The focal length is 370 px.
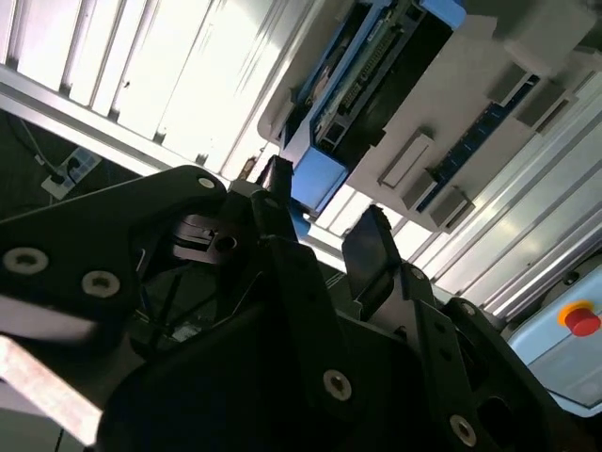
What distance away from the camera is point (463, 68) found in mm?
289

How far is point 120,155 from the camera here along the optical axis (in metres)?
0.33

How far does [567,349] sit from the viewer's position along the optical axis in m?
0.43

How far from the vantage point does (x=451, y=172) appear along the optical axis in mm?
312

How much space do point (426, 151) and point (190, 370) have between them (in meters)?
0.29

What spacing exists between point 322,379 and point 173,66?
293mm

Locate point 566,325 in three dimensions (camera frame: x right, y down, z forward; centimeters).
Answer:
(28.2, 10.8, 38.9)

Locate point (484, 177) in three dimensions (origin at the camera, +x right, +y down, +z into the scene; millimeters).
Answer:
(171, -42, 341)

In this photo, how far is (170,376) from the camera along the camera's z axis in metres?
0.06

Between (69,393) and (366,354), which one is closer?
(69,393)

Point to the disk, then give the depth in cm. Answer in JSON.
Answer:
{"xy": [353, 79], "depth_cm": 15.9}

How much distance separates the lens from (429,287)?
0.12 m

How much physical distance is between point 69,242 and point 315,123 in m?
0.13

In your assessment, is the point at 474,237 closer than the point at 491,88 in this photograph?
No

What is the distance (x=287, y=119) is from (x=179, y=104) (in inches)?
4.09

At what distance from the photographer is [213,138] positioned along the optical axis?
0.33 m

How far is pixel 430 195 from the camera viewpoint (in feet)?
1.06

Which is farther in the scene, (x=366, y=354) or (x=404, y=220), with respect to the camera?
(x=404, y=220)

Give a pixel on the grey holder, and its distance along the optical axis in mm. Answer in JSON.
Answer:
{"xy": [470, 94], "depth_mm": 300}
